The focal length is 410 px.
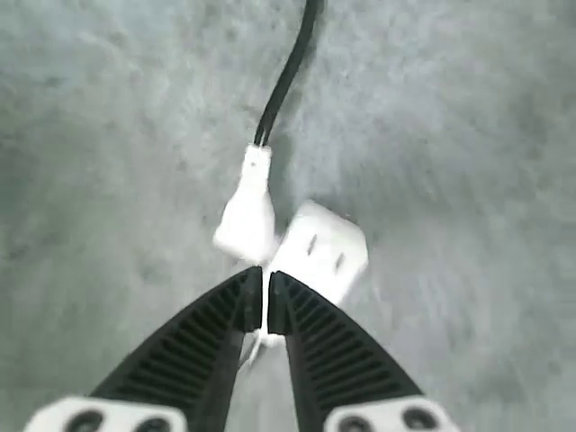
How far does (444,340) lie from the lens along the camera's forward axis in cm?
19.4

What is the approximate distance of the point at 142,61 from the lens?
0.157 metres

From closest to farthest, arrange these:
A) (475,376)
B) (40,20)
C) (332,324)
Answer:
(332,324), (40,20), (475,376)

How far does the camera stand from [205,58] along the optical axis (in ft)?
0.514

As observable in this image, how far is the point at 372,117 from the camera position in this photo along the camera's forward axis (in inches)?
6.41

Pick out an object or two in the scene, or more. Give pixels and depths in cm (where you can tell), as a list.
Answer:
- black cable (291, 77)
- white two-prong plug (247, 216): 15.7 cm
- white outlet socket (321, 250): 15.5 cm

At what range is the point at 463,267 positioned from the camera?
183 mm

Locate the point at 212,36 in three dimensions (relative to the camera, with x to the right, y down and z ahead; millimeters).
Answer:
(-27, -66, 154)

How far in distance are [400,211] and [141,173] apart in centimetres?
11.1

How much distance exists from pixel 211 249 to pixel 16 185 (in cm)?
8.4

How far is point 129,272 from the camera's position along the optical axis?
18.3 cm

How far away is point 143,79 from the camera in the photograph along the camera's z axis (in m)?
0.160

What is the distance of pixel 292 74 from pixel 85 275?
0.125 m

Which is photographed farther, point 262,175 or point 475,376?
point 475,376

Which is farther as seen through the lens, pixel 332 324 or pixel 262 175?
pixel 262 175

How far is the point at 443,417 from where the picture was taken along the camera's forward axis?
2.94 inches

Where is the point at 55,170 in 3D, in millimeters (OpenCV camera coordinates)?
(-94, -17, 169)

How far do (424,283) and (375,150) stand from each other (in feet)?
0.216
